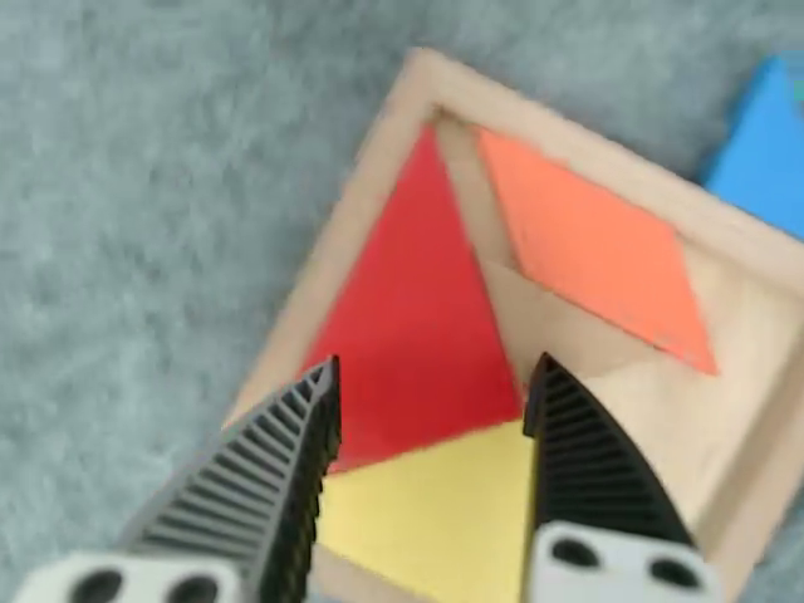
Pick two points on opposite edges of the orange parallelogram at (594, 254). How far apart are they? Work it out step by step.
Real size ≈ 2.3 cm
Opposite edges: (570, 300), (624, 201)
Size in pixels = √((624 - 570)² + (300 - 201)²) = 113 px
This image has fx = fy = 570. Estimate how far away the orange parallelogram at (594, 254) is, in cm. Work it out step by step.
Distance from the camera = focal length · real size / size in pixels = 570 · 2.3 / 113 = 11.6 cm
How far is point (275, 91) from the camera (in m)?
0.117
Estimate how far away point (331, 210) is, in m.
0.120
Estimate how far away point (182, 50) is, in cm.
11.5
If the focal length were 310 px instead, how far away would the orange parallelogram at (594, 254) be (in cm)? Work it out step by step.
Distance from the camera = focal length · real size / size in pixels = 310 · 2.3 / 113 = 6.3 cm
